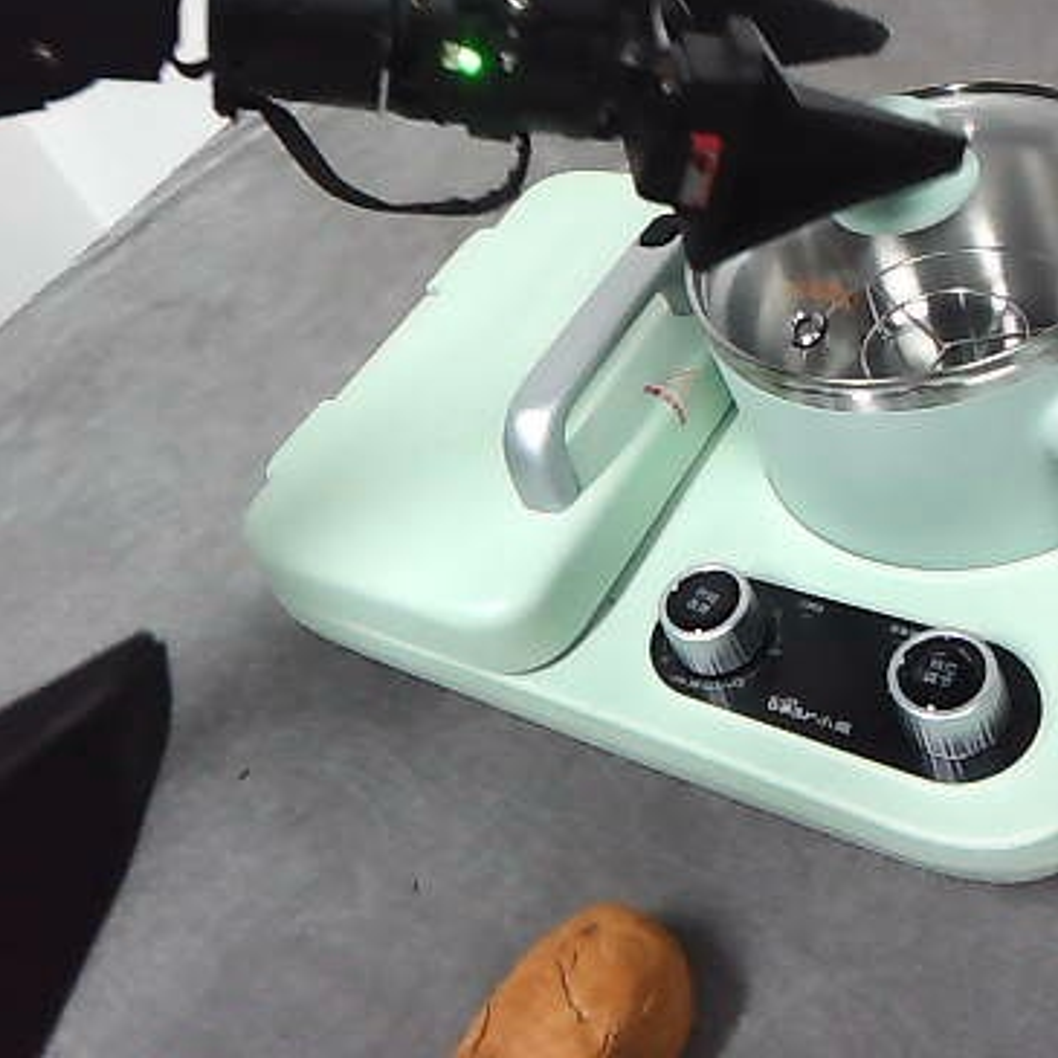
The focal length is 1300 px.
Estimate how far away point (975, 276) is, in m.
0.44
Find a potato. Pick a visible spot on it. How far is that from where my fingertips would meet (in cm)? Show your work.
Where the fingertips would meet: pixel (630, 672), depth ≈ 12.3 cm
Potato: pixel (584, 986), depth ≈ 38.7 cm
Forward = object depth − fingertip depth = 38.7 − 12.3 = 26.4 cm
Right of the fingertips ≈ -1.2 cm
Down from the fingertips ≈ 15.6 cm
Straight-line distance = √(forward² + right² + down²) = √(26.4² + (-1.2)² + 15.6²) = 30.7 cm
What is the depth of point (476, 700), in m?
0.54
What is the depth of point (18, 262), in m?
1.50
